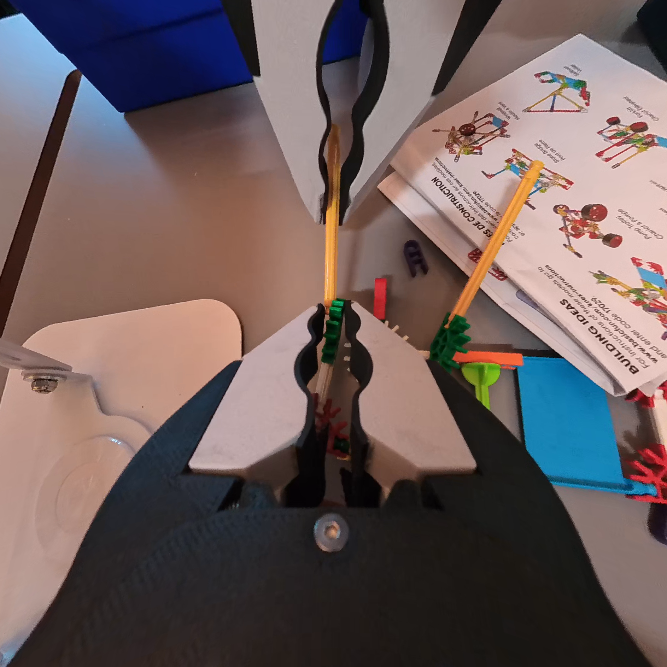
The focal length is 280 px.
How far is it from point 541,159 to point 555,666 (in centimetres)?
21.5

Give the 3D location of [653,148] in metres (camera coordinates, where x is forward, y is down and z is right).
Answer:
(0.155, -0.100, 0.173)

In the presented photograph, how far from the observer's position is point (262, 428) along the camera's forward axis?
2.81 inches

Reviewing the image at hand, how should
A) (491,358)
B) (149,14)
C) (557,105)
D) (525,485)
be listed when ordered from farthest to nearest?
(149,14) → (557,105) → (491,358) → (525,485)

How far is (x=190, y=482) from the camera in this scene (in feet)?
0.198

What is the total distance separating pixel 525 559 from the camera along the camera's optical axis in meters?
0.049

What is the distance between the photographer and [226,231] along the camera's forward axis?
0.214 meters

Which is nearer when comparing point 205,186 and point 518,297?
point 518,297

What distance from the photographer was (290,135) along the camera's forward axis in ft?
0.351

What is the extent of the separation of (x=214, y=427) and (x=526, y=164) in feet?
0.695

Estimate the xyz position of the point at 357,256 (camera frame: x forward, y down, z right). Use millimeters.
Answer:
(191, -52, 16)

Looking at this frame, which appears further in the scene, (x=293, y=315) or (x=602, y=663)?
(x=293, y=315)

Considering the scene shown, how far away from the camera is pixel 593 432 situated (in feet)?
0.440

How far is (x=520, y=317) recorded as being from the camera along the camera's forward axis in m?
0.148

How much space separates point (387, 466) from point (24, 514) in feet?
0.741

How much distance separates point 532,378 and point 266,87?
170mm

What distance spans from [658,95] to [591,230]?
103mm

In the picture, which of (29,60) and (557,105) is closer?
(557,105)

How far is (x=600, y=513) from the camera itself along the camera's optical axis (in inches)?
5.14

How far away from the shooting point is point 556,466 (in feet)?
0.435

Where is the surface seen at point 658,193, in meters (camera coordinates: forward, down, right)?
(0.146, -0.072, 0.166)

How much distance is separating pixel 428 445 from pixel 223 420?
5.2 cm

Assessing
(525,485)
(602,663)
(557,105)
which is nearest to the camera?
(602,663)
